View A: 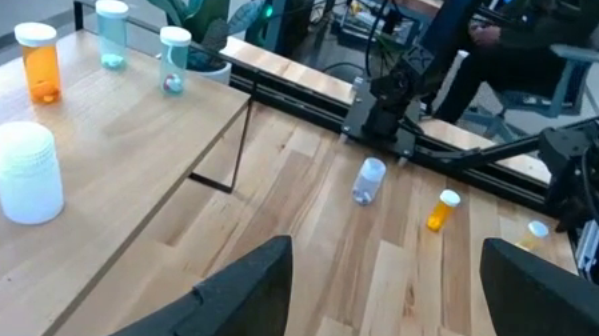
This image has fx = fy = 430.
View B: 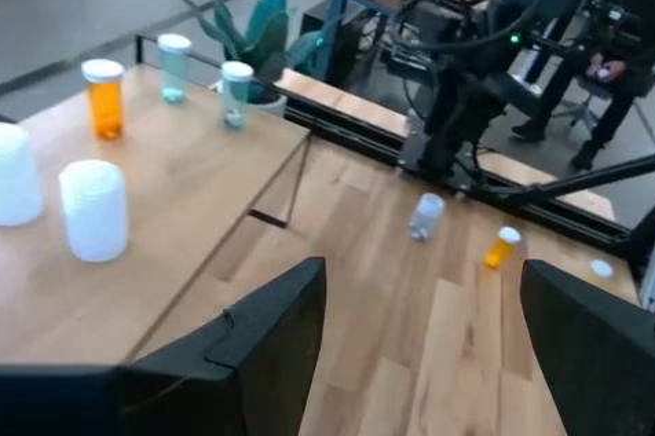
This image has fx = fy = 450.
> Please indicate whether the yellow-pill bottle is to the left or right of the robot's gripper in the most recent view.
left
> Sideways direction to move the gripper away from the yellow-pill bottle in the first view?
right
